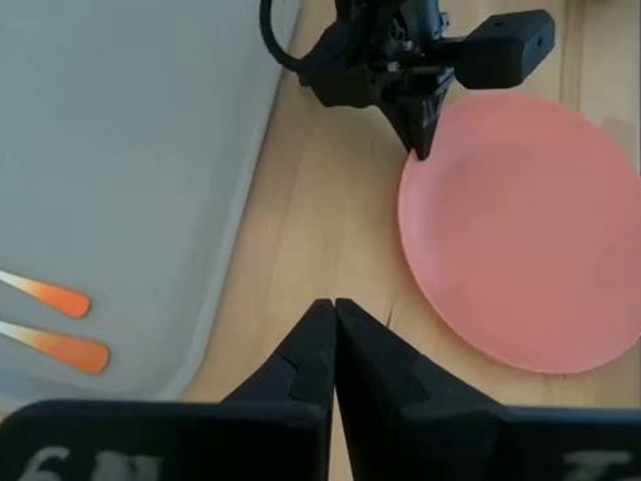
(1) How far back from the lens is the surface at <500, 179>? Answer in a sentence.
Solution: From the lens, the surface at <500, 179> is about 412mm away.
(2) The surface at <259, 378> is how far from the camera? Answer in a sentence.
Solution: Along the camera's viewing axis, the surface at <259, 378> is 65mm out.
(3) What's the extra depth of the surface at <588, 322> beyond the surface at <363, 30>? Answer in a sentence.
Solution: The camera's distance to the surface at <588, 322> is greater than its distance to the surface at <363, 30> by 94mm.
